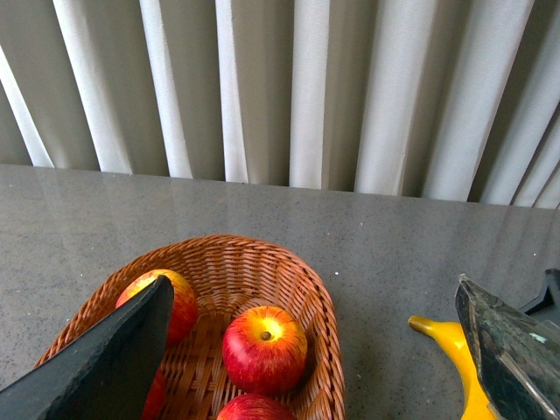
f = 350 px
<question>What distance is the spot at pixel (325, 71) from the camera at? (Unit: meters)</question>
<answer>0.558</answer>
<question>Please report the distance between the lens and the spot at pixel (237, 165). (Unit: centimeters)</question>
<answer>68.0</answer>
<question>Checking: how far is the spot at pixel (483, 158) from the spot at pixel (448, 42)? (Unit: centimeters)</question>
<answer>22.1</answer>
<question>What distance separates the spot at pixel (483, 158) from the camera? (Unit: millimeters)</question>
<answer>639</answer>
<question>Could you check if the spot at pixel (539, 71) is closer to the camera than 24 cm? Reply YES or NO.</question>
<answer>NO.</answer>
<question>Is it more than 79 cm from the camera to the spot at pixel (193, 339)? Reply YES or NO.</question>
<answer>NO.</answer>
